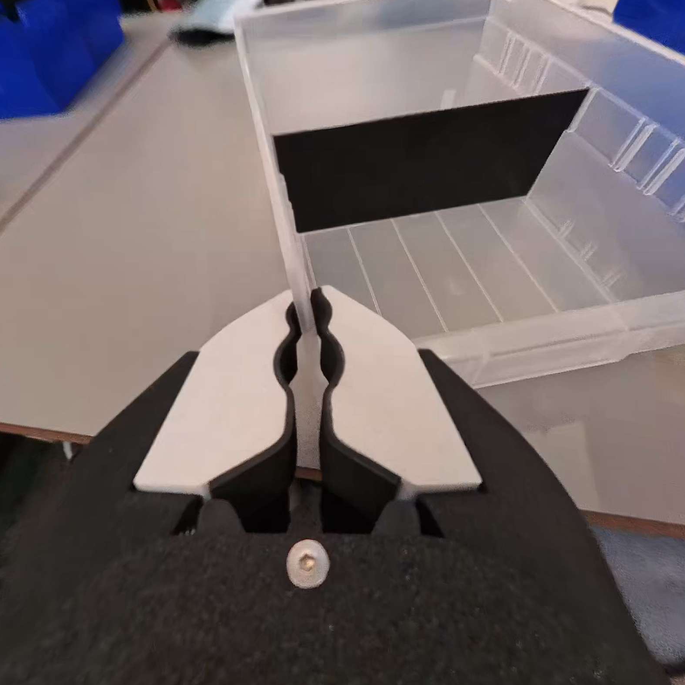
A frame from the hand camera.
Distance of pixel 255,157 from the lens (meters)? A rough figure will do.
Approximately 0.34 m.
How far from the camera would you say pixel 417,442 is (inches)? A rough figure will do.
Pixel 417,442 sits about 3 in away.
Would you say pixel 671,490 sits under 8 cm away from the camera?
No
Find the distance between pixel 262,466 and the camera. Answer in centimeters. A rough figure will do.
The camera is 7 cm from pixel 262,466.
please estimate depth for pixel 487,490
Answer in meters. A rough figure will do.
I'd estimate 0.07 m.
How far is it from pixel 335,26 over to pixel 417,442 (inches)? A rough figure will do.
Straight line: 13 in.
